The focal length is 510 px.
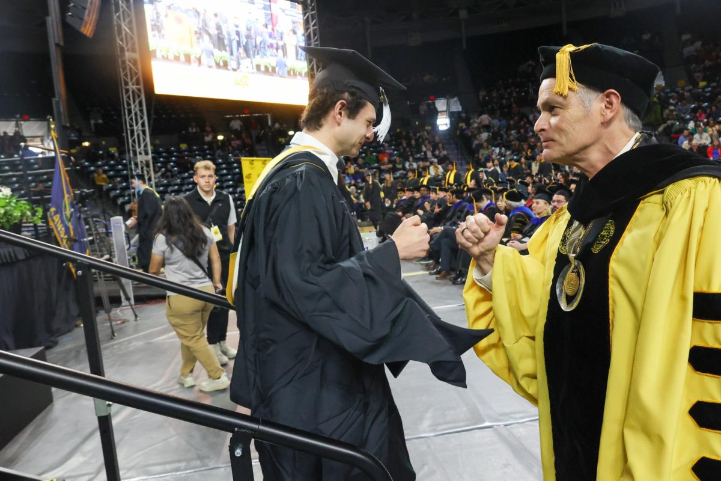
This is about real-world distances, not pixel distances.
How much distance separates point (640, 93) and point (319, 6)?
69.4 ft

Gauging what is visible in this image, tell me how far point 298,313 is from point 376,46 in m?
23.0

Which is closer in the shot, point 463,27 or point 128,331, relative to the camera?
point 128,331

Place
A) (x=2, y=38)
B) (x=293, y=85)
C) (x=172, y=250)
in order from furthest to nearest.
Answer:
1. (x=2, y=38)
2. (x=293, y=85)
3. (x=172, y=250)

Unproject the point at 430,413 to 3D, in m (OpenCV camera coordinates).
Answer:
(0.44, 1.09, 3.23)

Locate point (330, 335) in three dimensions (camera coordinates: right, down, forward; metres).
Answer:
(-0.07, 0.23, 1.26)

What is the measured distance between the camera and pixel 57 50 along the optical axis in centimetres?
921

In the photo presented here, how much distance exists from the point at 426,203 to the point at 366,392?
10138 millimetres

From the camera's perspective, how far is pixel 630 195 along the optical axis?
1206mm

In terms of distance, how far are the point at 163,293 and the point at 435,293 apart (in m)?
3.87

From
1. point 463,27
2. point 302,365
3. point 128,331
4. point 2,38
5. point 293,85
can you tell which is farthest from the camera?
point 463,27

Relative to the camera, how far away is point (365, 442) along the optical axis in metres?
1.49

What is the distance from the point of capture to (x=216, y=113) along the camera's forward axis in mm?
20219

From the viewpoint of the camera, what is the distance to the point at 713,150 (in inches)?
497

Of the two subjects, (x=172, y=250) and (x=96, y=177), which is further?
(x=96, y=177)

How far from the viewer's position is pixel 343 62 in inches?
63.2

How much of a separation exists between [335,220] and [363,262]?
0.55 ft

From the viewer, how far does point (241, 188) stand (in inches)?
607

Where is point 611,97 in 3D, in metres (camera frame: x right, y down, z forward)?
(0.65, -0.37, 1.31)

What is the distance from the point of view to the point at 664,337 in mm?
1073

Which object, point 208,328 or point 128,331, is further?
point 128,331

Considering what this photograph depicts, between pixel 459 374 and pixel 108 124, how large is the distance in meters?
18.7

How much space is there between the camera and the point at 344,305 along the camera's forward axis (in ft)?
4.14
